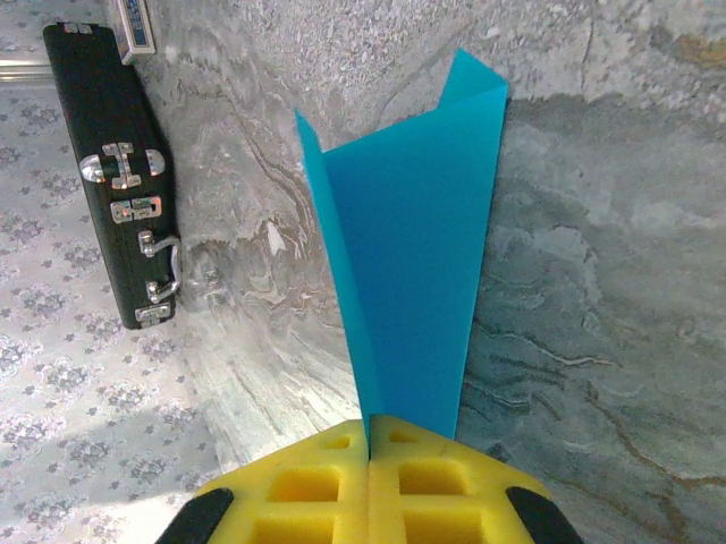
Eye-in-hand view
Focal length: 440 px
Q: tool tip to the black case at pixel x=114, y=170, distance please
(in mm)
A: 354 mm.
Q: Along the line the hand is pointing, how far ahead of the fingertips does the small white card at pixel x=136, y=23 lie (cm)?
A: 30.8 cm.
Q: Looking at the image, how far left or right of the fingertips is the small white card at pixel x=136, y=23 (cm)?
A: Left by 17.1 cm.
